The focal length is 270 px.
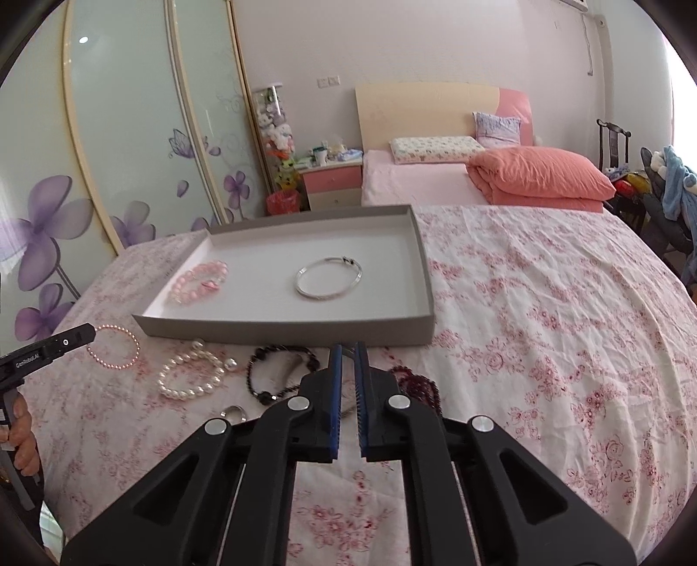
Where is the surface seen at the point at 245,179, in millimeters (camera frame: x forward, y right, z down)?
(1855, -787, -797)

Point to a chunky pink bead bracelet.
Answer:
[199, 281]

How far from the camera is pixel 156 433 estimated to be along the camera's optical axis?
161 mm

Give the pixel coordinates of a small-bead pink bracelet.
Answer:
[114,347]

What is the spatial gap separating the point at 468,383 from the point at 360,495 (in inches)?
4.29

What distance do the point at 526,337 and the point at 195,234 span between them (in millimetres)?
564

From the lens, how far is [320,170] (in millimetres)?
1844

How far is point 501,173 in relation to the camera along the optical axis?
35.51 inches

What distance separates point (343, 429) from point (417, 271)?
6.85 inches

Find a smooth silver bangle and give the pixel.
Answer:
(328, 278)

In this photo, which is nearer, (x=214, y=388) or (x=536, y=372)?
(x=536, y=372)

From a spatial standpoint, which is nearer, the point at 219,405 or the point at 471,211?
the point at 219,405

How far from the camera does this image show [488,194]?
1.09 metres

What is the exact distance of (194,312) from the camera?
281 millimetres

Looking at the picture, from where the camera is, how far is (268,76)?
5.454 feet

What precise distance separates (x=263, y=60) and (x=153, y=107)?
1205mm

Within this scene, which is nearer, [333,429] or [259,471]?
[259,471]

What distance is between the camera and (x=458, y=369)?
0.18 metres

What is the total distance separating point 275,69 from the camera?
1618 millimetres

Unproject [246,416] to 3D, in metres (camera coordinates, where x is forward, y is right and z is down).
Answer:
(0.176, -0.077, 0.101)
